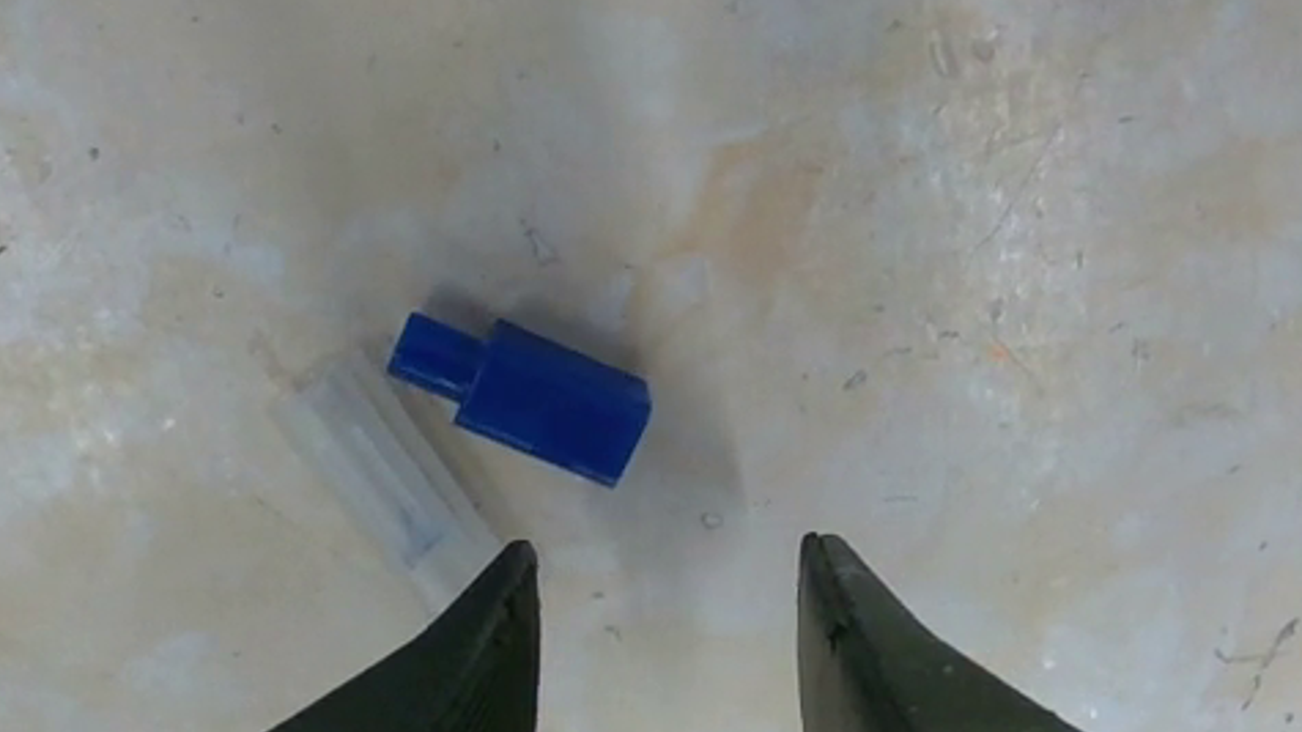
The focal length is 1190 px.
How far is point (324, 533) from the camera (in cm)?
16.7
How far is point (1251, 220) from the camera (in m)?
0.162
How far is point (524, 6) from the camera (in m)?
0.145
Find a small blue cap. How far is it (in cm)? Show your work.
Location: (557, 404)
Edge pixels: (401, 339), (638, 439)
Span in the image = sqrt((638 - 401)^2 + (439 - 339)^2) = 257 px
True span ≈ 3.3 cm
Distance from the camera = focal length * true span / span in the image = 1190 * 3.3 / 257 = 15.3 cm
